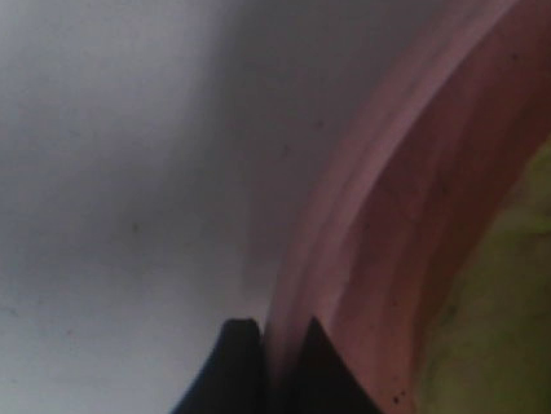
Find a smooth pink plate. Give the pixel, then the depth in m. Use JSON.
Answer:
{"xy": [397, 208], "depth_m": 0.124}

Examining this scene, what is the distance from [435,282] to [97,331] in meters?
0.073

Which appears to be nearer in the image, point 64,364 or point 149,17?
point 149,17

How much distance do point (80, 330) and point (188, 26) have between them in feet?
0.224

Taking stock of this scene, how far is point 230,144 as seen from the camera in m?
0.135

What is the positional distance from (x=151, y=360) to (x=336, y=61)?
0.258 ft

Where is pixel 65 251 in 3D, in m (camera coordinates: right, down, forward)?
(-0.043, 0.009, 0.132)

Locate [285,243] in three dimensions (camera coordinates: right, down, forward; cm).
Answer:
(0.2, 0.8, 14.8)

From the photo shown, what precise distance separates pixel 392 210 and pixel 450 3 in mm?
47

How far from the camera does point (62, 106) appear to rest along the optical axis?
0.121 metres

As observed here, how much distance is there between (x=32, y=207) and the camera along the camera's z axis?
0.416ft

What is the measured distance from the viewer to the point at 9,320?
5.28 inches

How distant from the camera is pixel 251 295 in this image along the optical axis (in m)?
0.150

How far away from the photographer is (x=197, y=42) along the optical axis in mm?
125

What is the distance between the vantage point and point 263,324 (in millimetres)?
154

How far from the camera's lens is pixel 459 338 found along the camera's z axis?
124 mm

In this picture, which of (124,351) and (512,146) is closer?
(512,146)
